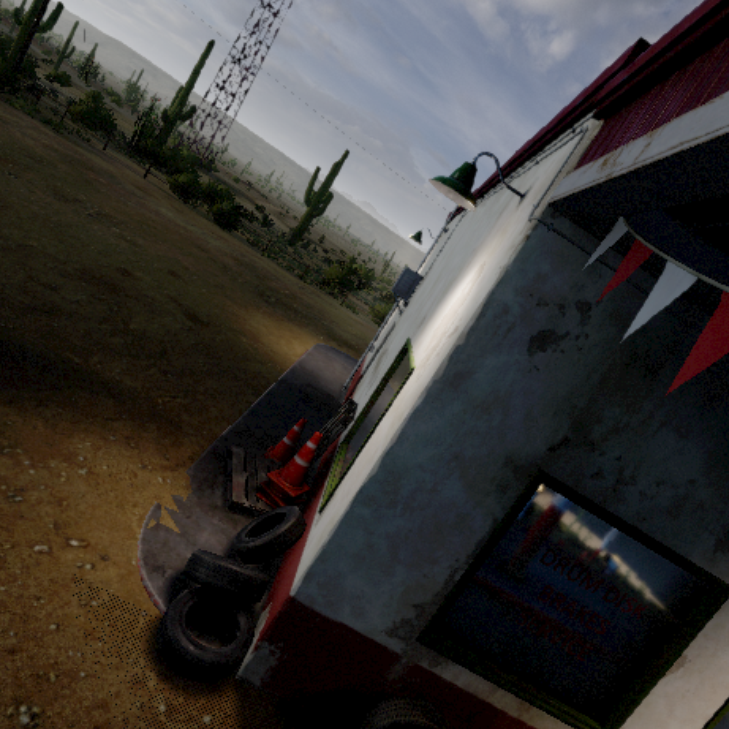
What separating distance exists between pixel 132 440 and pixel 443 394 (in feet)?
12.9

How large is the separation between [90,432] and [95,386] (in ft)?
3.36

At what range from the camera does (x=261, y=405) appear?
8.64m

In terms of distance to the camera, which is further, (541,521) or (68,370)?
(68,370)

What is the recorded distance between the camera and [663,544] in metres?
3.46

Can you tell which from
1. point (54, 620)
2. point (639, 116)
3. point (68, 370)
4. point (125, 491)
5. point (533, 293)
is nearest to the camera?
point (639, 116)

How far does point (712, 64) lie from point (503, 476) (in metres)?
2.55

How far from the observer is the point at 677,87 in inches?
80.5

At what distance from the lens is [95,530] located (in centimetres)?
443

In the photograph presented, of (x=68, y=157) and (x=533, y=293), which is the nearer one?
(x=533, y=293)

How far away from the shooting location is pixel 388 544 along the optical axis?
11.9ft

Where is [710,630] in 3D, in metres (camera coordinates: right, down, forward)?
(2.58, 1.97, 3.59)

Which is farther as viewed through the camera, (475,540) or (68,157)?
(68,157)

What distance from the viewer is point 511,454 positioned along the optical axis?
342 cm

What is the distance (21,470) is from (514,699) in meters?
4.44

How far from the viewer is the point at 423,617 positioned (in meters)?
3.71

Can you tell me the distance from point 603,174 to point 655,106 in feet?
1.18

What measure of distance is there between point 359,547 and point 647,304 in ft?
8.37

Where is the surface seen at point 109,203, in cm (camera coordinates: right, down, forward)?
(-780, -501, 1629)

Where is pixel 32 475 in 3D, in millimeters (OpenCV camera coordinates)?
(-2815, 945, 4575)

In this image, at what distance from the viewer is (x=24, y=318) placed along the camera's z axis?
273 inches

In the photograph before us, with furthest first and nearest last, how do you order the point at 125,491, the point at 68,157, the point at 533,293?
the point at 68,157
the point at 125,491
the point at 533,293

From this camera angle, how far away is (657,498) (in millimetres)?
3419
